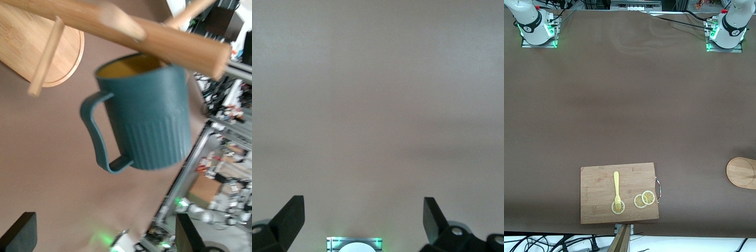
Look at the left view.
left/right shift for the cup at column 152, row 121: 35 millimeters to the right
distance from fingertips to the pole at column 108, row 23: 131 millimeters
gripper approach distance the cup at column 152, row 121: 35 millimeters
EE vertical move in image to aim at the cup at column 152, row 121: up
